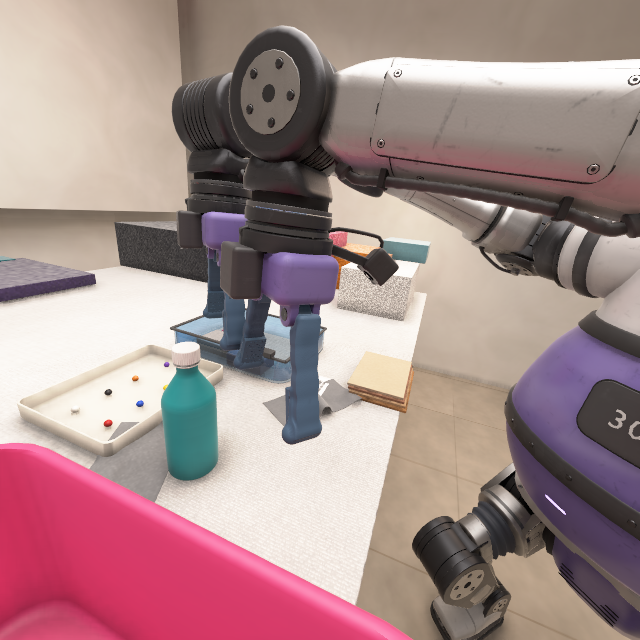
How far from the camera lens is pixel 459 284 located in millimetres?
1958

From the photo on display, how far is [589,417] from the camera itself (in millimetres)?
391

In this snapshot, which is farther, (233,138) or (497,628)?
(497,628)

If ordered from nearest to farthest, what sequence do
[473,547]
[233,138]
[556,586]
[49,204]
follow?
[233,138]
[473,547]
[556,586]
[49,204]

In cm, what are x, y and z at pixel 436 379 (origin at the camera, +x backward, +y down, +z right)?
(-208.1, 40.6, 79.5)

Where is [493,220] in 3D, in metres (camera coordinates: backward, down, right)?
(-0.520, -0.170, 0.296)

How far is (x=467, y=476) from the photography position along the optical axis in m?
1.316

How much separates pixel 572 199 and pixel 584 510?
0.458m

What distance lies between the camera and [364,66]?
160 millimetres

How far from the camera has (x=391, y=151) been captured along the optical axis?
0.539 feet

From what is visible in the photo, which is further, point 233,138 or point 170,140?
point 170,140

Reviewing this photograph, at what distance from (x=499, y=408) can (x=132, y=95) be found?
2849 mm

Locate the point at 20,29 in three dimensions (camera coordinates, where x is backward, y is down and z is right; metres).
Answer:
(-1.302, -1.240, -1.279)

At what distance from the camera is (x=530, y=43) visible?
1.515 meters

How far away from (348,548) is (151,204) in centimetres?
232.2

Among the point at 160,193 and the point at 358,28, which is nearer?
the point at 358,28

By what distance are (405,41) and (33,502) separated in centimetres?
233.0

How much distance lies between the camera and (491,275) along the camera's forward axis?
1.877m

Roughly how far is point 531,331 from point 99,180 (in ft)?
8.842

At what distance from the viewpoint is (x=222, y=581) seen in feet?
0.474

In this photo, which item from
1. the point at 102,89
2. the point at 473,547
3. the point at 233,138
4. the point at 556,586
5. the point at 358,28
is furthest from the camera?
the point at 358,28

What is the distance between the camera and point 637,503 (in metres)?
0.348

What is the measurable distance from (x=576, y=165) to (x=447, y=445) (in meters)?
1.597
